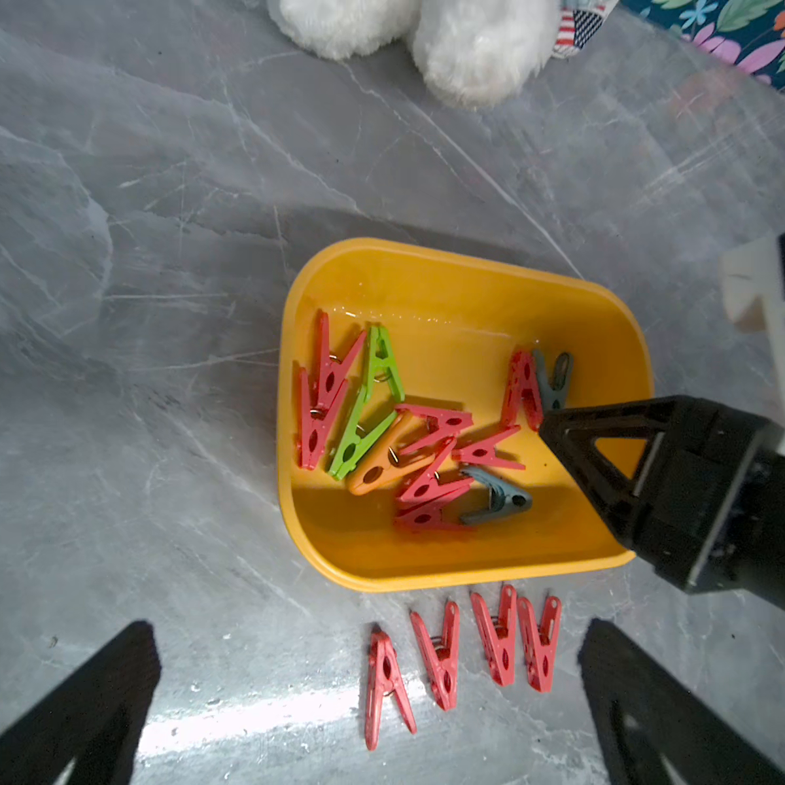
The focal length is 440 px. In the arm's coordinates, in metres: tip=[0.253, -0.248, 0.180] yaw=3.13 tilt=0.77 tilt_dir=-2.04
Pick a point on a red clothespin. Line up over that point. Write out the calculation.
Red clothespin: pixel (383, 661)
Spot straight below the gripper: (261, 551)
Offset right in the image ≈ 0.070 m
Offset up in the image ≈ -0.058 m
Image right, in the arm's axes = (cos(yaw), sin(yaw)) = (cos(3.13), sin(3.13)) = (-1.000, 0.012)
Image up, in the arm's axes = (-sin(yaw), cos(yaw)) = (-0.012, -1.000)
Move = offset right × image right + offset up × image up = 0.070 × (-1.000, 0.012) + (-0.058) × (-0.012, -1.000) = (-0.069, 0.059) m
Target = tip + move = (0.253, -0.248) + (-0.069, 0.059) = (0.184, -0.189) m
Length of the move = √((-0.069)² + 0.059²) = 0.091 m
Lined up before moving (within 0.02 m)? 0.091 ≥ 0.02, so no
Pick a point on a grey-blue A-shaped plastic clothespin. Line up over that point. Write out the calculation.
Grey-blue A-shaped plastic clothespin: pixel (509, 500)
Spot straight below the gripper: (261, 551)
Offset right in the image ≈ 0.159 m
Offset up in the image ≈ 0.026 m
Image right, in the arm's axes = (cos(yaw), sin(yaw)) = (cos(3.13), sin(3.13)) = (-1.000, 0.012)
Image up, in the arm's axes = (-sin(yaw), cos(yaw)) = (-0.012, -1.000)
Move = offset right × image right + offset up × image up = 0.159 × (-1.000, 0.012) + 0.026 × (-0.012, -1.000) = (-0.159, -0.024) m
Target = tip + move = (0.253, -0.248) + (-0.159, -0.024) = (0.094, -0.272) m
Length of the move = √((-0.159)² + (-0.024)²) = 0.161 m
Lined up before moving (within 0.02 m)? 0.161 ≥ 0.02, so no
